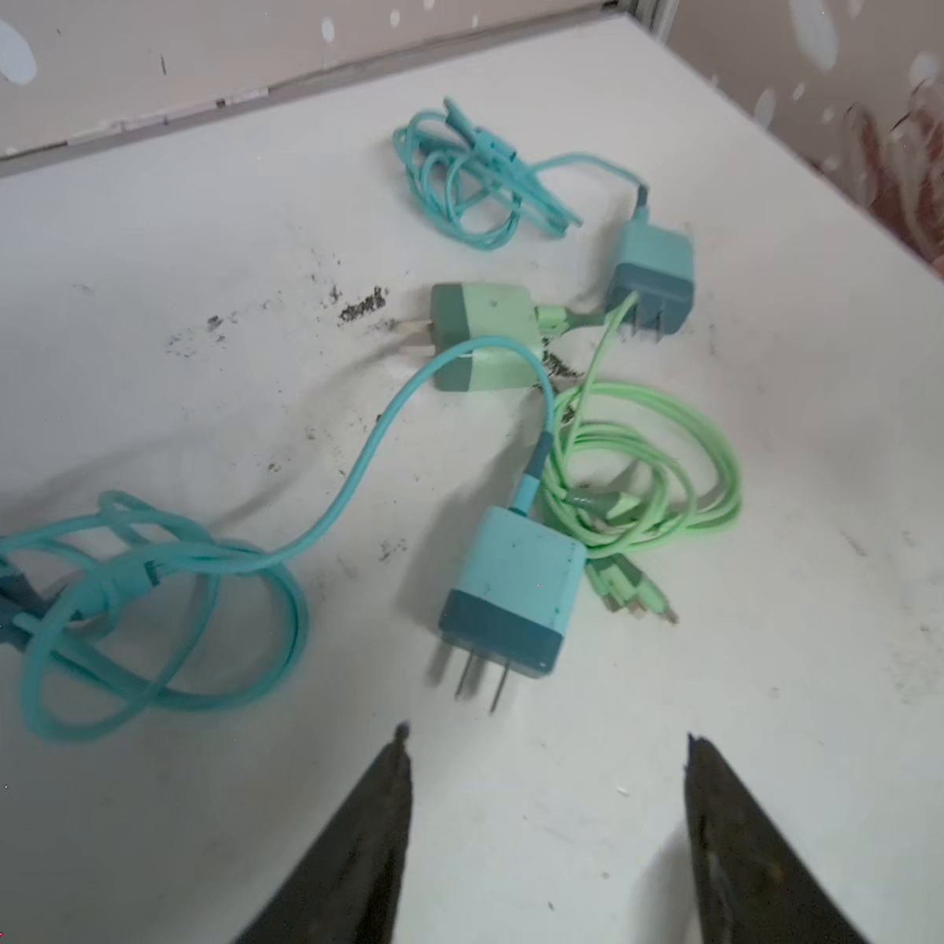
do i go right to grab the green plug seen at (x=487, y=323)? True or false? False
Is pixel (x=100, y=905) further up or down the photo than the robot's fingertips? Down
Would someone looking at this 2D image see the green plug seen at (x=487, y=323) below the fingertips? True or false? False
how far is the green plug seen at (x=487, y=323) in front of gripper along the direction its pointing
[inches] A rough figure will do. 7
